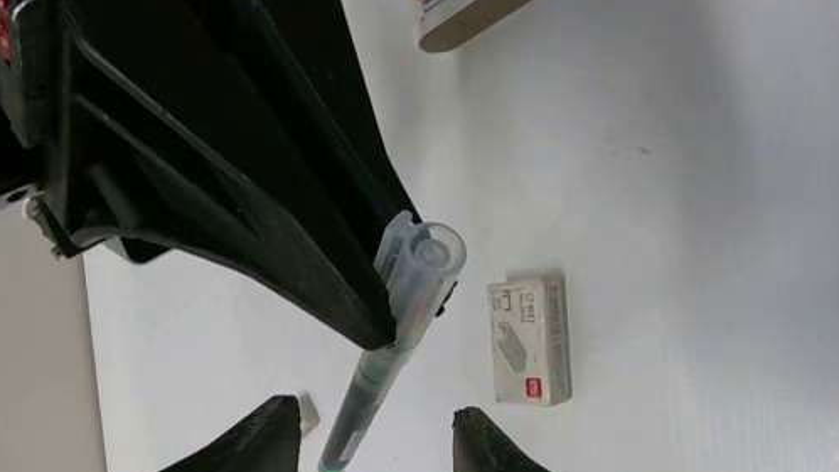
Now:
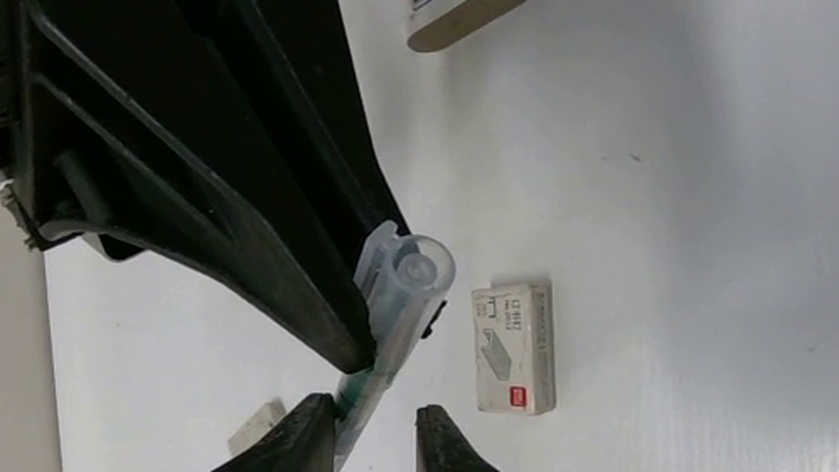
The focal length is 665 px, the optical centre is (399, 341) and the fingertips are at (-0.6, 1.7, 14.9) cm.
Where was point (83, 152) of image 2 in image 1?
[114, 162]
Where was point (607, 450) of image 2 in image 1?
[623, 439]
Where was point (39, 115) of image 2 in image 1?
[75, 131]
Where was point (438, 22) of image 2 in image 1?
[448, 23]
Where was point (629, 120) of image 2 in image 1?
[637, 113]
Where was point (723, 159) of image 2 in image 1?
[731, 149]
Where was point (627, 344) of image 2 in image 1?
[640, 333]
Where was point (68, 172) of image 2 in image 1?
[99, 182]
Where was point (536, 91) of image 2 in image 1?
[545, 88]
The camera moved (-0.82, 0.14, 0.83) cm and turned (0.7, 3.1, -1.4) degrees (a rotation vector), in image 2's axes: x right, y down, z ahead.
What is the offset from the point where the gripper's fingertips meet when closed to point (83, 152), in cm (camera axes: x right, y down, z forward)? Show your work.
Match in image 1: (114, 162)
Lens distortion: small
Corrected for the turn = (114, 162) rotated by (-0.7, -3.1, 1.4) degrees = (76, 159)
Disparity in x = 76 - 83 = -7 px, too small to triangulate
Depth by eye ≈ 14.8 cm
Right of the camera = (x - centre x) * depth / focal length = (83 - 399) * 14.8 / 665 = -7.0 cm
Down from the camera = (y - centre y) * depth / focal length = (152 - 341) * 14.8 / 665 = -4.2 cm
Offset = (right, down, depth) - fingertips = (-7.0, -4.2, 14.8) - (-0.6, 1.7, 14.9) = (-6.4, -5.9, -0.1) cm
If I closed now, would that point be between the fingertips? no
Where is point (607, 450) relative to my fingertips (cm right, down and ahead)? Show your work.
Match in image 1: (623, 439)
Lens distortion: small
Corrected for the turn = (623, 439) rotated by (-0.7, -3.1, 1.4) degrees = (581, 451)
Disparity in x = 581 - 607 = -26 px
Pixels from centre = 581 - 399 = 182 px
Depth = (focal length * move right - pixels from centre * move ahead) / disparity = (665 * (-0.82) - 182 * 0.83) / (-26) = (-545.3 - 151.06) / (-26) = -696.36 / (-26) = 26.8 cm
Right of the camera = (x - centre x) * depth / focal length = (607 - 399) * 26.8 / 665 = 8.4 cm
Down from the camera = (y - centre y) * depth / focal length = (450 - 341) * 26.8 / 665 = 4.4 cm
Offset = (right, down, depth) - fingertips = (8.4, 4.4, 26.8) - (-0.6, 1.7, 14.9) = (9.0, 2.7, 11.9) cm
If I closed now, would that point be between the fingertips? no
